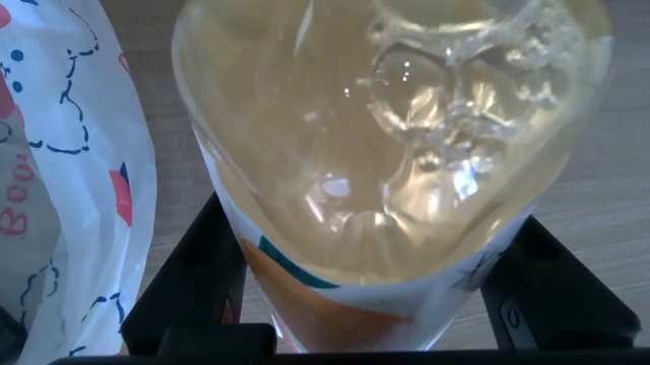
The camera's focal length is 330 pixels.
(1) Is the separation between the spot at (174,148) and the camera under 110 mm? Return a boolean.
Solution: false
(2) Which one is closer to the lens, the spot at (642,232) or the spot at (194,287), in this image?
Solution: spot at (194,287)
(3) What's the depth to the spot at (621,177)? Report lengths in millimetres.
Solution: 298
(4) Checking: how far is the spot at (111,239) from my camera right now? Report lengths in millimetres.
Solution: 154
(5) When you look at this picture and think about how far things are from the camera, which would you say is nearer, the spot at (175,158) or the spot at (66,16)?
Solution: spot at (66,16)
(6) Can you estimate how far the spot at (194,287) is from the spot at (174,148)? Report lengths in millimetres.
Solution: 171
(7) Calculate the distance from the spot at (175,158) to the spot at (621,177). Report lengths in millimetres.
Solution: 379
